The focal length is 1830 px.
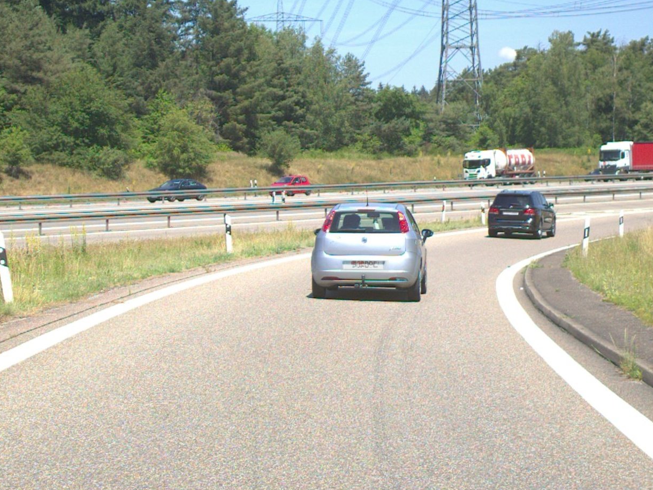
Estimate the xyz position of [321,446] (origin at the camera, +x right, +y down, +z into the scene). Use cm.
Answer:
(-3, 126, 1156)

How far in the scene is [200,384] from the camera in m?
15.2

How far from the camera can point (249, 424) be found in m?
12.6

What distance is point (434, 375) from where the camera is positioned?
16425 mm

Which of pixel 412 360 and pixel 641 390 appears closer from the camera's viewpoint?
pixel 641 390

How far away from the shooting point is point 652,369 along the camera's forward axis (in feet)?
53.5

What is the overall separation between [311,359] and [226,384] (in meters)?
2.50

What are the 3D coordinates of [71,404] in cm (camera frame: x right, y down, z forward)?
(-188, 117, 1355)

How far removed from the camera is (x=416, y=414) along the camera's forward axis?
43.9 feet

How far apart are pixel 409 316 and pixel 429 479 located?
14.0 meters

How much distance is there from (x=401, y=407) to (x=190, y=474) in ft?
12.0

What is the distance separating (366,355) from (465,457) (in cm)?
693

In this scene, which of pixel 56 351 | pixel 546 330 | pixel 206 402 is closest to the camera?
pixel 206 402

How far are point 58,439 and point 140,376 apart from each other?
13.2 ft

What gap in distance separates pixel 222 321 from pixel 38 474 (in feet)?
39.9

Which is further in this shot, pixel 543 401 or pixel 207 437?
pixel 543 401

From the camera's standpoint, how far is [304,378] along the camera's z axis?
51.9ft

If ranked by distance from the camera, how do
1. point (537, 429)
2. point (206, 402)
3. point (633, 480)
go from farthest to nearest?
point (206, 402)
point (537, 429)
point (633, 480)

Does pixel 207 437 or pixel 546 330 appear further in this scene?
pixel 546 330

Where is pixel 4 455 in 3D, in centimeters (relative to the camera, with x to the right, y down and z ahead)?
(-191, 124, 1088)

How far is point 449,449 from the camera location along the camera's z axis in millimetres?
11593

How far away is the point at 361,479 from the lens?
10290 mm

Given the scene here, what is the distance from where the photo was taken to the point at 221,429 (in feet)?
40.4
